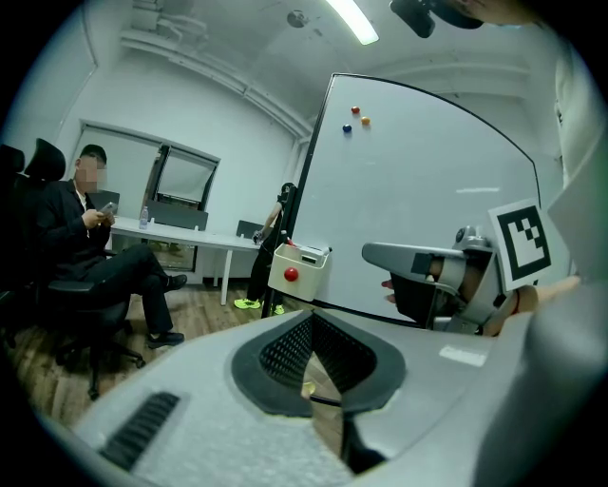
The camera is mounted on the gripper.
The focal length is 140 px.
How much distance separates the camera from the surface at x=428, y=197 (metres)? Around 0.33 metres.
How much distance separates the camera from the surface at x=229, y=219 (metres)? Around 1.95 metres.
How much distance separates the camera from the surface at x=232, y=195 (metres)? Around 1.91 metres.
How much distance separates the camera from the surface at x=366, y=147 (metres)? Around 0.37 metres.
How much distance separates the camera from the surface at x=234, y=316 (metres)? Around 1.36 metres.
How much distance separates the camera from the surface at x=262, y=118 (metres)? Around 1.85 metres.
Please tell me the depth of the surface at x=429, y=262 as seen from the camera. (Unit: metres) Around 0.10 metres.
